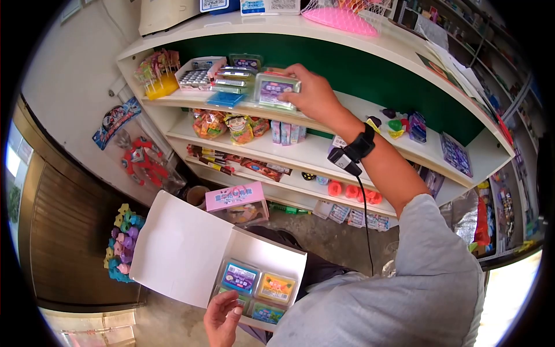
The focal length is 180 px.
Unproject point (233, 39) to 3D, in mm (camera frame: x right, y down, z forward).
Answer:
(-165, -499, 483)

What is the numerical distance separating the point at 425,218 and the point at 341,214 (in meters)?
0.734

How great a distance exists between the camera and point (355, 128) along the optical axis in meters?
0.284

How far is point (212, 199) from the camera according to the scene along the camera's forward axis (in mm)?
714

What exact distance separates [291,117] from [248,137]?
258 mm

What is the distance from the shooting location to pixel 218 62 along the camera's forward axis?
15.44 inches

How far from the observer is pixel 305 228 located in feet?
3.350

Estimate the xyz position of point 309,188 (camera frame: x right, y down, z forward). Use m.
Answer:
(0.134, 0.046, 0.788)

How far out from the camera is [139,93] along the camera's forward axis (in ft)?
1.376

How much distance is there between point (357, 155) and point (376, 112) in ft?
0.657

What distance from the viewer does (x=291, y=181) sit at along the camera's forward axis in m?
0.794

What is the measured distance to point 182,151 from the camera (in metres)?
0.825

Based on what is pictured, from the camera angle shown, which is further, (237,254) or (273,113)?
(237,254)

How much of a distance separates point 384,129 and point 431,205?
22.0 centimetres

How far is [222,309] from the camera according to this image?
0.319 meters

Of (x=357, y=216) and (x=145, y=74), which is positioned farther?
(x=357, y=216)

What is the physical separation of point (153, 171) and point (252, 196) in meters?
0.498

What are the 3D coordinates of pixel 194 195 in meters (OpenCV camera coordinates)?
(-0.469, 0.092, 0.905)

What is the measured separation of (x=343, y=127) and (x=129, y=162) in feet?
2.564

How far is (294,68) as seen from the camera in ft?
0.991
